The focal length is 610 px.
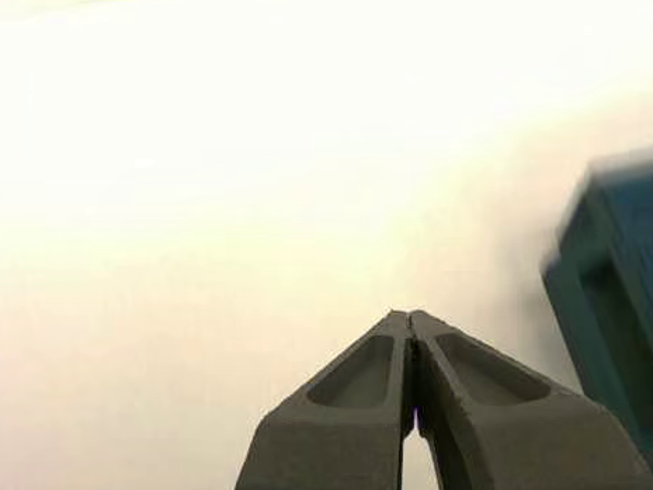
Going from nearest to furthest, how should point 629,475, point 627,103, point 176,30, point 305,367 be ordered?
1. point 629,475
2. point 305,367
3. point 627,103
4. point 176,30

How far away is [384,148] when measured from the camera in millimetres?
482

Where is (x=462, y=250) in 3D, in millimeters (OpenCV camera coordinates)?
(100, 4, 438)

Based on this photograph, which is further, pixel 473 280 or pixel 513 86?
pixel 513 86

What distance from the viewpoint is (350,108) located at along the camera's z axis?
50.2 cm

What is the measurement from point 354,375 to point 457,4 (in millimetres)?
508

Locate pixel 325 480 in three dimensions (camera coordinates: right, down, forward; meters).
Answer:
(0.000, 0.028, 0.072)

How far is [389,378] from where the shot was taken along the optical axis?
3.96 inches

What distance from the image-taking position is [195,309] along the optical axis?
446 millimetres

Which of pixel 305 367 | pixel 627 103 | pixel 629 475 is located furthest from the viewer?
pixel 627 103

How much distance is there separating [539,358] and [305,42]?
13.06 inches

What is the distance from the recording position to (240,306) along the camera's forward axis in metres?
0.442

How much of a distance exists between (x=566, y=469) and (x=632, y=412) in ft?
0.923

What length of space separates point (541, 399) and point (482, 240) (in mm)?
361

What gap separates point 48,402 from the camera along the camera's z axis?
1.415 feet

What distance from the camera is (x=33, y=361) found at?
44.5cm

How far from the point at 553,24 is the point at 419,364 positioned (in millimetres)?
481

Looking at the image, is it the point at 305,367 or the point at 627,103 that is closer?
the point at 305,367

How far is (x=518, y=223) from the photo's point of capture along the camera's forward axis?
0.441 m

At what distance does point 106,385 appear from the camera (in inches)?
16.97

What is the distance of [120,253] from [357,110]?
21.8 cm

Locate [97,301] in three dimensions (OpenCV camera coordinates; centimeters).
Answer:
(-16.6, 4.1, 45.8)

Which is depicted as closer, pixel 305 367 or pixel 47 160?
pixel 305 367
